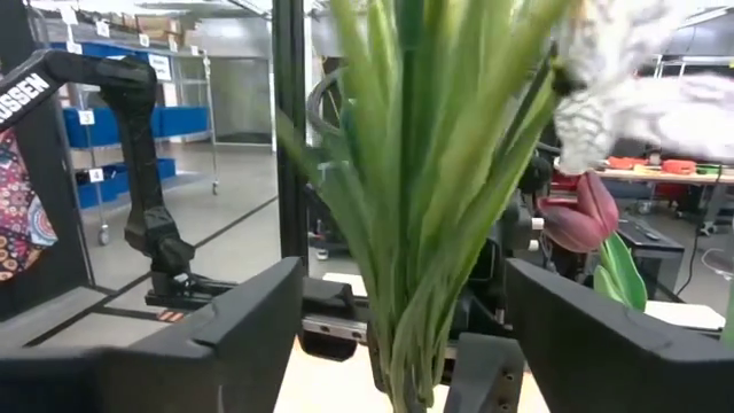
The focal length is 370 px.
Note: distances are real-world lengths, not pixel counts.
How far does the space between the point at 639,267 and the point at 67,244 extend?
3358 millimetres

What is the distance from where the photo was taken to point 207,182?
4663 millimetres

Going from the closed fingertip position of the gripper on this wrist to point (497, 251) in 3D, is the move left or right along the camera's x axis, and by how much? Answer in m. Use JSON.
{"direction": "right", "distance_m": 0.053}

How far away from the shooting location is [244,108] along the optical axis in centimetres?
475.2

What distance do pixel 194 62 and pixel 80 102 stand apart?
141.4 centimetres

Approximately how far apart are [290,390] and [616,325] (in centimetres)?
48.3

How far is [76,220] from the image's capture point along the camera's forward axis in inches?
93.10

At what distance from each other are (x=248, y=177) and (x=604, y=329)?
528.1cm

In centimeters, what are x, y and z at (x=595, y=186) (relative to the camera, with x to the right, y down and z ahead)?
(14.5, -1.4, 23.5)

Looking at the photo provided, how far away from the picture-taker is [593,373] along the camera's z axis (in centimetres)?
6.9

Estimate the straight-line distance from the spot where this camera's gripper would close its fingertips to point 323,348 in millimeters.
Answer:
150

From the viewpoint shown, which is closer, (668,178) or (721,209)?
(668,178)

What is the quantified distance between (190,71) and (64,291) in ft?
8.513

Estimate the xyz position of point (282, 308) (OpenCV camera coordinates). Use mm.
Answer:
(-20, 23, 87)

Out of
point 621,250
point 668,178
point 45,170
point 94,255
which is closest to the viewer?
point 621,250

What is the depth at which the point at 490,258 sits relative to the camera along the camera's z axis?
0.187 m

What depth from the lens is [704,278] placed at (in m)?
2.641

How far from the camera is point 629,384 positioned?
0.200ft

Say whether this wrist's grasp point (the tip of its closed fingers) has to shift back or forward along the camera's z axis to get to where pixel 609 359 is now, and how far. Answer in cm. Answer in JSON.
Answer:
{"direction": "back", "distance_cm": 4.4}

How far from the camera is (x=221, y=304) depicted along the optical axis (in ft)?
0.242

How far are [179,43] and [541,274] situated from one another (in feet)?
15.239

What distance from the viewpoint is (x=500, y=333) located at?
18.7 cm

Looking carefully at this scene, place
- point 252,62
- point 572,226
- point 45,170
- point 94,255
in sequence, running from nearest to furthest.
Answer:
point 572,226
point 45,170
point 94,255
point 252,62

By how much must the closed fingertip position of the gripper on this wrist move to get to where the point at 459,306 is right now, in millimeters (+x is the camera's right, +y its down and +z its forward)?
(38, 34, 87)

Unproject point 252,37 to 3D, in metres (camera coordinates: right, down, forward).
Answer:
(-1.405, -2.080, 4.467)

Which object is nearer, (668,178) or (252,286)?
(252,286)
